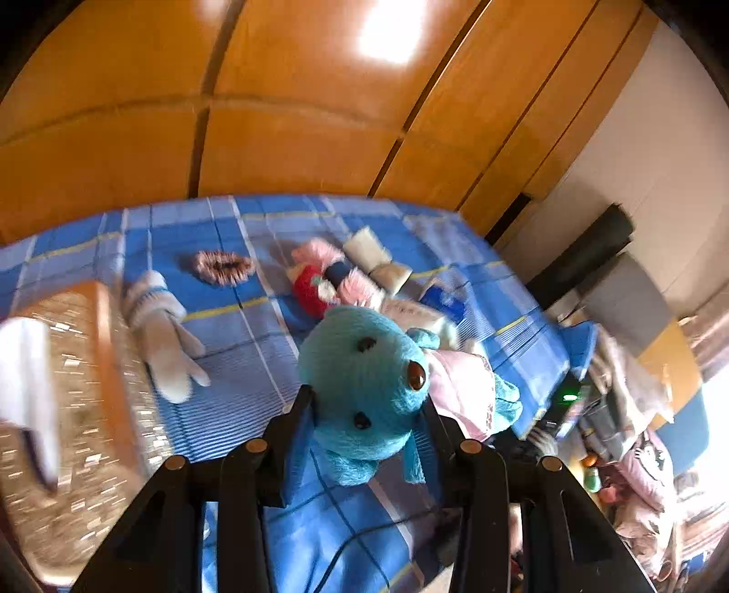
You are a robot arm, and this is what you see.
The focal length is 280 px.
From the viewpoint of this shot, is point 587,354 under 0.2 metres away? Format: JSON
Answer:
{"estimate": false}
Depth estimate for point 295,362, please. I need it in m. Format: JSON
Answer:
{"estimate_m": 0.265}
If you measured from the camera, would point 406,496 or point 363,250 be closer? Format: JSON
Answer:
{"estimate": "point 406,496"}
Find the difference in distance from the camera, point 279,171 versus point 298,419. I need it in m. Format: JSON
Answer:
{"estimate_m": 0.332}
